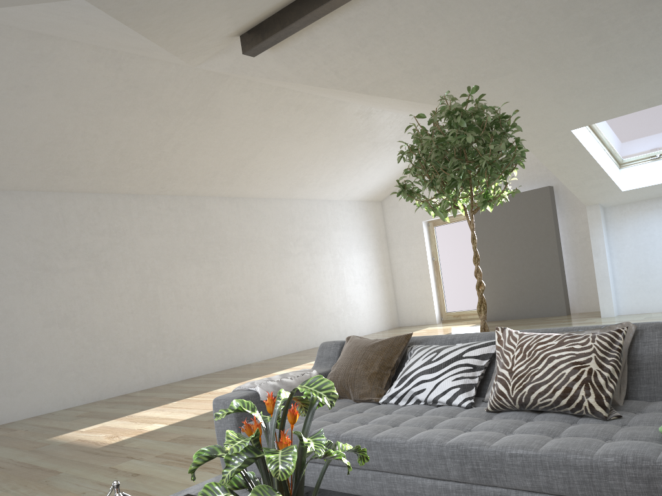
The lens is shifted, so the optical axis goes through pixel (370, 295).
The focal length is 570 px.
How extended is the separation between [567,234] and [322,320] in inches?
184

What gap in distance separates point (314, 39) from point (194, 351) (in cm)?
498

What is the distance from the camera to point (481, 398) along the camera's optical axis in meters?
2.68

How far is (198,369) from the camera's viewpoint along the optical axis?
872 centimetres

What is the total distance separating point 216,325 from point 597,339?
761 centimetres

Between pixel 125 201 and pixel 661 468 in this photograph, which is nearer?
pixel 661 468

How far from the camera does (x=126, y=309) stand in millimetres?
7962

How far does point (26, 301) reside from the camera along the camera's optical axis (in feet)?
23.0

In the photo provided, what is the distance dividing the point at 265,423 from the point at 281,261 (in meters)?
8.88

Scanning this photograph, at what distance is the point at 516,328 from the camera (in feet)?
29.5

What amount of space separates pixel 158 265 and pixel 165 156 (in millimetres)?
1625

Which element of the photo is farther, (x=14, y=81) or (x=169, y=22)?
(x=14, y=81)

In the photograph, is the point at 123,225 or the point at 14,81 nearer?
the point at 14,81

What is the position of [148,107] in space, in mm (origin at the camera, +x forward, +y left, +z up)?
(6687, 2592, 2194)

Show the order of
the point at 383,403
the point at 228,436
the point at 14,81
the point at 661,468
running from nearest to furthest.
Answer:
the point at 228,436
the point at 661,468
the point at 383,403
the point at 14,81

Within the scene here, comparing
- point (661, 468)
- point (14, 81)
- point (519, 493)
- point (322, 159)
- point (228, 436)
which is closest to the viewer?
point (228, 436)

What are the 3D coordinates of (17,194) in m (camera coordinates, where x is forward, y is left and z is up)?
(7.06, 4.34, 1.25)

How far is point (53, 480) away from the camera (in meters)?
3.86

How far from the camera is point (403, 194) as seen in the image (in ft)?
10.8

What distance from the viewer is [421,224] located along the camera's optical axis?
11.9 m

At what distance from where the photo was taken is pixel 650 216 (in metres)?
8.34

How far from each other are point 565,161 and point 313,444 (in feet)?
23.5

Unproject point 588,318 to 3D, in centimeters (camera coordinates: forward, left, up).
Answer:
(890, -338, -36)
